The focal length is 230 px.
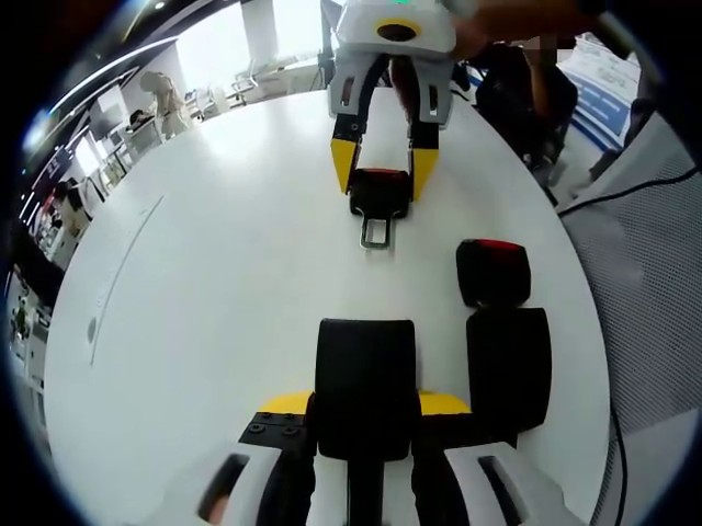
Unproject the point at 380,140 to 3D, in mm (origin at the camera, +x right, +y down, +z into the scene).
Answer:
(23, -182, 264)

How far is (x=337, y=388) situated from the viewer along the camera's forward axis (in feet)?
0.315

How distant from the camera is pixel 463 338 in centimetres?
13.7

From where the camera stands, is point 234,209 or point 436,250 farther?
point 234,209

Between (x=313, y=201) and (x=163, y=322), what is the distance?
180mm

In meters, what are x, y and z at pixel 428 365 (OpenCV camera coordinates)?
(0.040, 0.052, 0.129)

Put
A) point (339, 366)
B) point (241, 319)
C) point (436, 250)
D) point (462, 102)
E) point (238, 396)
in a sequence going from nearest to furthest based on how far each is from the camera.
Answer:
1. point (339, 366)
2. point (238, 396)
3. point (241, 319)
4. point (436, 250)
5. point (462, 102)

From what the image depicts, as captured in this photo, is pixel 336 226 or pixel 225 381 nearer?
pixel 225 381

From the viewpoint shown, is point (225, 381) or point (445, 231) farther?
point (445, 231)

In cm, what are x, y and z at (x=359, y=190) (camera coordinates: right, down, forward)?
(-0.2, -7.5, 18.5)

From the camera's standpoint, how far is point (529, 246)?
0.565ft

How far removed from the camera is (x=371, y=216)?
0.184 metres

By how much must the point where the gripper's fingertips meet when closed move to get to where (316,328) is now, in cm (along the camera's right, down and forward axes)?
(-3.3, -2.8, 2.9)

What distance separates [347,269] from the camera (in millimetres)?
166

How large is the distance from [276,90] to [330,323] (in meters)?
4.142

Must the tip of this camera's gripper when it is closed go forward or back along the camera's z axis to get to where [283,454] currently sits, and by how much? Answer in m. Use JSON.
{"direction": "back", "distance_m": 0.062}

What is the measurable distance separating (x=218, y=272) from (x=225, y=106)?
4.255 meters

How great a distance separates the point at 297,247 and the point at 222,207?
121mm

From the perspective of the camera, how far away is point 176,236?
199 mm

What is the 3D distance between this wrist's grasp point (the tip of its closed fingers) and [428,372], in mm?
38

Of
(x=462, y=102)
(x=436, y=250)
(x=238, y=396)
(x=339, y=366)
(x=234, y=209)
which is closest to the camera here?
(x=339, y=366)

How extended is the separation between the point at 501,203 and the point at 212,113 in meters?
4.354

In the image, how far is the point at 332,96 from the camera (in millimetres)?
143

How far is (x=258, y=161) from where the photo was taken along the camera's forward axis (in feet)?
0.843

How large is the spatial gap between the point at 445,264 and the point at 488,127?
0.350 m

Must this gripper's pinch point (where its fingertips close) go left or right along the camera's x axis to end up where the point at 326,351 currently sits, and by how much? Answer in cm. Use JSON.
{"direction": "left", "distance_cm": 2.0}

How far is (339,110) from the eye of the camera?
15.0 cm
